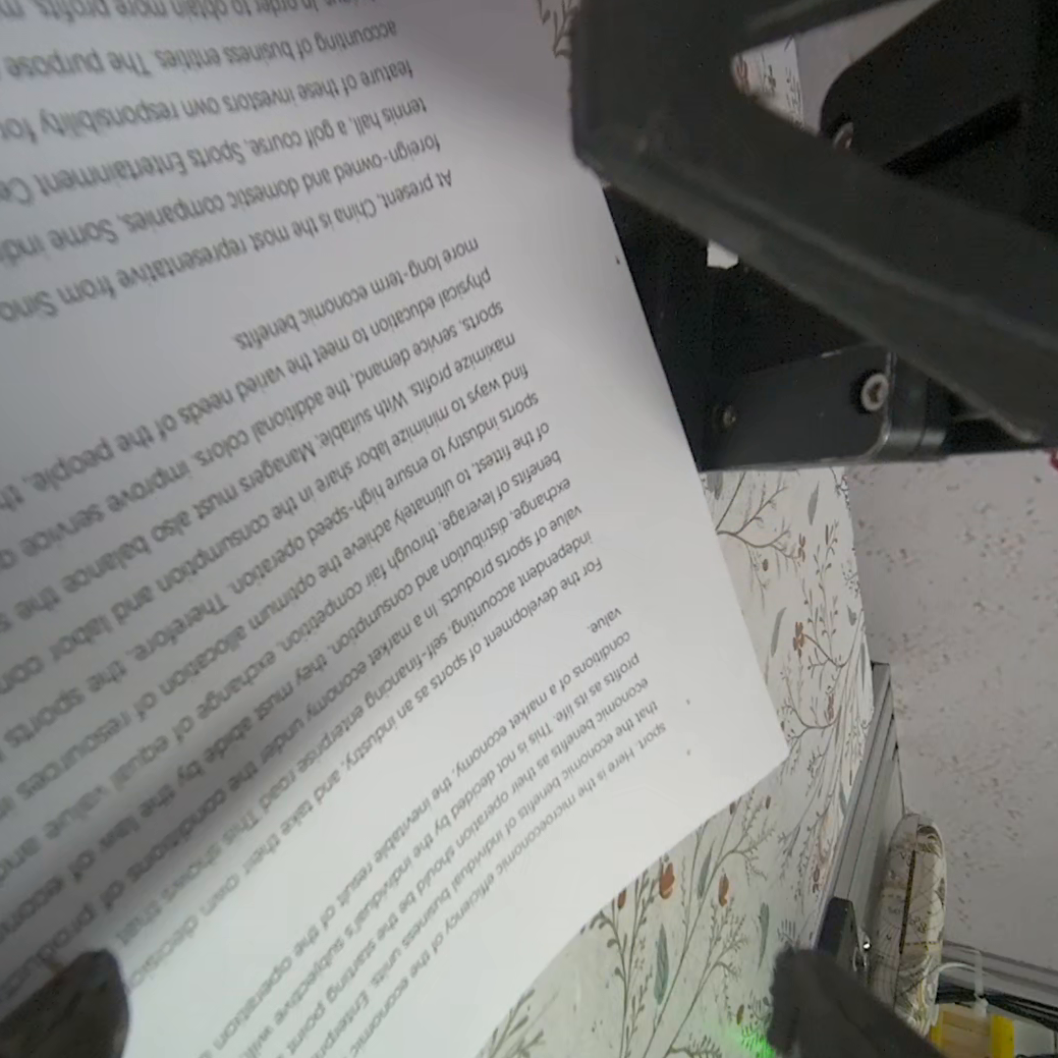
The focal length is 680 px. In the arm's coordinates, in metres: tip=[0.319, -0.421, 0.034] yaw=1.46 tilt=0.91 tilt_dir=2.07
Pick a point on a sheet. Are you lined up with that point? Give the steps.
Sheet: pixel (138, 576)
Spot straight below the gripper: (285, 907)
Gap right in the picture ≈ -0.026 m
Gap up in the picture ≈ 0.054 m
Picture right, in the arm's axes = (cos(yaw), sin(yaw)) = (cos(1.46), sin(1.46)) = (0.111, 0.994)
Picture up, in the arm's axes = (-sin(yaw), cos(yaw)) = (-0.994, 0.111)
Move = gap right × picture right + gap up × picture up = -0.026 × (0.111, 0.994) + 0.054 × (-0.994, 0.111) = (-0.057, -0.020) m
Goal = tip + move = (0.319, -0.421) + (-0.057, -0.020) = (0.262, -0.441) m
Distance to move = √((-0.057)² + (-0.020)²) = 0.060 m
Lined up (within 0.02 m)? 0.060 ≥ 0.02, so no
